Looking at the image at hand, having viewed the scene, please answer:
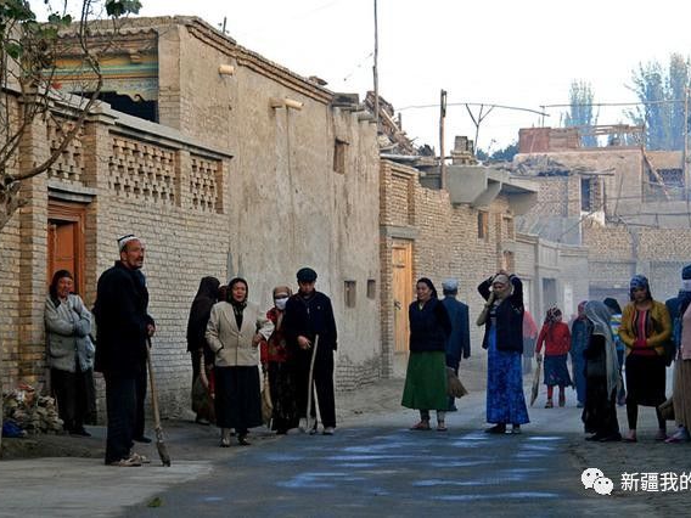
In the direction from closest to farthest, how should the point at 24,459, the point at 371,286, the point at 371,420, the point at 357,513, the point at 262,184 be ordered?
the point at 357,513, the point at 24,459, the point at 371,420, the point at 262,184, the point at 371,286

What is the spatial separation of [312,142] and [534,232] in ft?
104

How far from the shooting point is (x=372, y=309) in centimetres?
2872

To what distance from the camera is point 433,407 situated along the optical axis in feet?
54.0

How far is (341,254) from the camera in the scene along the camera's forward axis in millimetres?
26626

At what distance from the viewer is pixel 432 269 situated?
32.9m

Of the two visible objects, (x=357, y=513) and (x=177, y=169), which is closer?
(x=357, y=513)

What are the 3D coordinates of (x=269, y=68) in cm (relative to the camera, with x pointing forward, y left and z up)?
(2310, 115, 289)

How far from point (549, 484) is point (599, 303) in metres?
4.84

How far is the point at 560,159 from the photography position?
211ft

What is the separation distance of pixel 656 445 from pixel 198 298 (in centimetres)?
516

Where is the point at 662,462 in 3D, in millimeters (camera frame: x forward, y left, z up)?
(11963, -2493, -1603)

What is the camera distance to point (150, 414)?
1733cm

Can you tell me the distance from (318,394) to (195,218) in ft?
14.0

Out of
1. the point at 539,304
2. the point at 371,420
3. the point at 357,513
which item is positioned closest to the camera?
the point at 357,513

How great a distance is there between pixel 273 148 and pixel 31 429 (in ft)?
32.5

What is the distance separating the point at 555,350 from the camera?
22.3m

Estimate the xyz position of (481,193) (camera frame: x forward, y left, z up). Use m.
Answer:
(35.55, -3.17, 1.52)

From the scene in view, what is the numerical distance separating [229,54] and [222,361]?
817 cm

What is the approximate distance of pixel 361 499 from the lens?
31.6 ft

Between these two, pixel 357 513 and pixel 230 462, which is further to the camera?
pixel 230 462

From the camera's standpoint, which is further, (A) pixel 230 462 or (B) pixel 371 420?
(B) pixel 371 420

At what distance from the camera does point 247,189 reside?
21.8 meters
